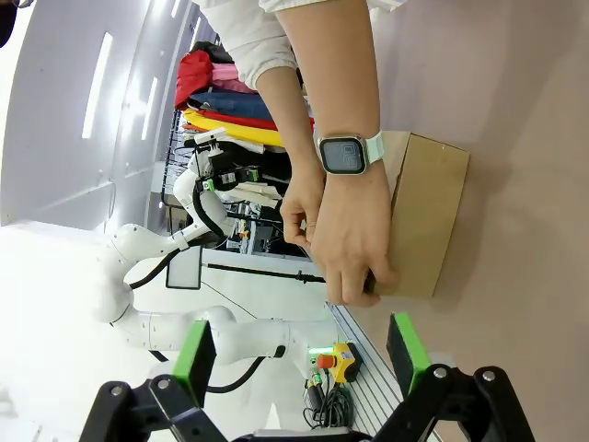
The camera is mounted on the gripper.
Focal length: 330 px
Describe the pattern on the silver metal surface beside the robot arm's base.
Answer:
Parallel straight grooves
Pixel (89, 341) vs pixel (270, 343), which is nearer the lens?
Answer:
pixel (270, 343)
Tell me if pixel (157, 160) is nearer to the camera than 800 cm. Yes or no?
Answer:
Yes
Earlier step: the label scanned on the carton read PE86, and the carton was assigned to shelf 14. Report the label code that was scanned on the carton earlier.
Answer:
The label code scanned on the carton was PE86.
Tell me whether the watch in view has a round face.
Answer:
No, the watch face is rectangular with rounded corners.
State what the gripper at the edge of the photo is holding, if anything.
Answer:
The gripper is not holding anything; its jaws are open and empty.
Which has the larger depth value, pixel (542, 40) or the box at (428, 212)?
Answer:
box at (428, 212)
